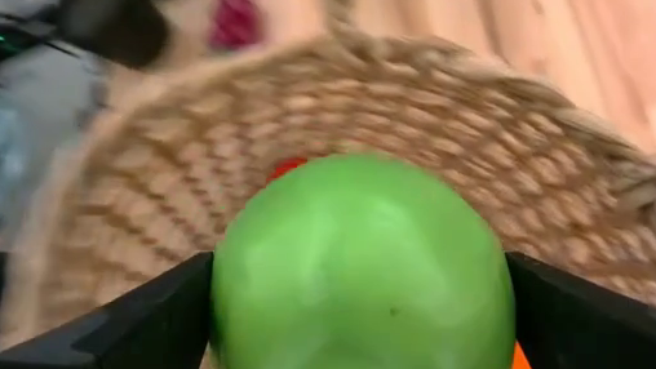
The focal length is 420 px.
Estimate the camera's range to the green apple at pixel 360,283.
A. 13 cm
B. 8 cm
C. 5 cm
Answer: B.
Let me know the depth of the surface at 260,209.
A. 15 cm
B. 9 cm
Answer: B.
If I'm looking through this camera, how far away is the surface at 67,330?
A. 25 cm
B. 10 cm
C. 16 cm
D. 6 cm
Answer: D.
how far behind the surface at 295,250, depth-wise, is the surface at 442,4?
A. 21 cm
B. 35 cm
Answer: B.
